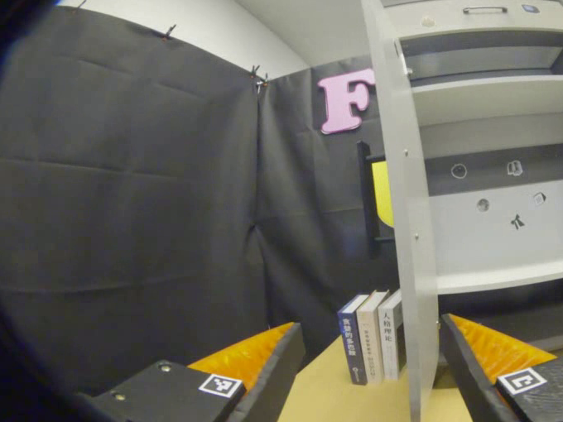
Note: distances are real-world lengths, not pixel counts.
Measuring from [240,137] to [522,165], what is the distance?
1.08 meters

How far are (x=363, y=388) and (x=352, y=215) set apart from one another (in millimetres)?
730

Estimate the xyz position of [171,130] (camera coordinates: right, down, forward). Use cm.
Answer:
(-41.4, -30.5, 85.9)

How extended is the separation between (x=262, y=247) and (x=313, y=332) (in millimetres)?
511

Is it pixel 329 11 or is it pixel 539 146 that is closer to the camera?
pixel 539 146

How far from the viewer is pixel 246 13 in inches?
64.83

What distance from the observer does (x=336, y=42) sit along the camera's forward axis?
2.13m

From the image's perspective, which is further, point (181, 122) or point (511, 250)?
point (181, 122)

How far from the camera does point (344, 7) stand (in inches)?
62.26

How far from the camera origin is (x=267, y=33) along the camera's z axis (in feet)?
6.16

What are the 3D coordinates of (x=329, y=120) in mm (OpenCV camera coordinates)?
(195, -449, 1082)

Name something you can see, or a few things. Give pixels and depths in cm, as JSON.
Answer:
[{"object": "grey shoe cabinet", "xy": [502, 95], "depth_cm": 37.3}, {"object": "drawer", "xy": [485, 16], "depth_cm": 30.8}]

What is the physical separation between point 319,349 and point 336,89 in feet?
4.64

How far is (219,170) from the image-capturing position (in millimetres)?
1026

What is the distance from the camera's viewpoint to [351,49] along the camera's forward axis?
2234mm

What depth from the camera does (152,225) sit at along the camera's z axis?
78.9 centimetres

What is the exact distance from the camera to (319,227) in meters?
1.09

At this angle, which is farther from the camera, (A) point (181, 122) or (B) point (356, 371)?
(A) point (181, 122)
